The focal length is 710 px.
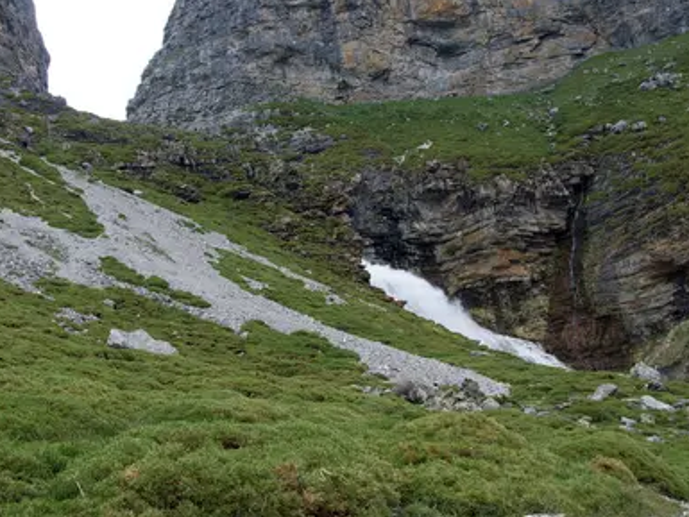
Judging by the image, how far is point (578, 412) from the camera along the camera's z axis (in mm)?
31761

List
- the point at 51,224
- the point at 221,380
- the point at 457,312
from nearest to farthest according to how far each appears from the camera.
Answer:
the point at 221,380 → the point at 51,224 → the point at 457,312

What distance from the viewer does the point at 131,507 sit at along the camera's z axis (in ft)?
40.5

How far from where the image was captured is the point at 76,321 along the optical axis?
119ft

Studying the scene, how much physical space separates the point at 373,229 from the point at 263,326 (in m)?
37.5

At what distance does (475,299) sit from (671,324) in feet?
64.3

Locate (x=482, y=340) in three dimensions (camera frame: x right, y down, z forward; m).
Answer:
(12.11, 7.22, 63.74)

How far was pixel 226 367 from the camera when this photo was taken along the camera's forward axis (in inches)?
1291

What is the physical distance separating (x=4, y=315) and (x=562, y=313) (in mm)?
50231

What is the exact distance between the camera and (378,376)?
37154mm

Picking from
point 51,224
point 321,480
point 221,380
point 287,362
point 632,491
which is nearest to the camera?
point 321,480

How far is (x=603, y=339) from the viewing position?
62420mm

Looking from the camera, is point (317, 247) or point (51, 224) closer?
point (51, 224)

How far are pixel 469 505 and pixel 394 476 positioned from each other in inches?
66.9

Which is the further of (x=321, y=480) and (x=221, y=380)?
(x=221, y=380)

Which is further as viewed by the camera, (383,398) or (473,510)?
(383,398)

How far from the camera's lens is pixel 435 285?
74.6 metres

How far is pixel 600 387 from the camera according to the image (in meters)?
36.4

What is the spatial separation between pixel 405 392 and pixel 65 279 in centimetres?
2354

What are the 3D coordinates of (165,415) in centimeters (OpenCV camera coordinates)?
(-492, 432, 1941)

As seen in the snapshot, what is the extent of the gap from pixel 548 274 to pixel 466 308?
8.66 m

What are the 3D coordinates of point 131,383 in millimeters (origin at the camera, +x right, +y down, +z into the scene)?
(-7723, 4532, 25470)

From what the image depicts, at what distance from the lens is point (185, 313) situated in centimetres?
4320
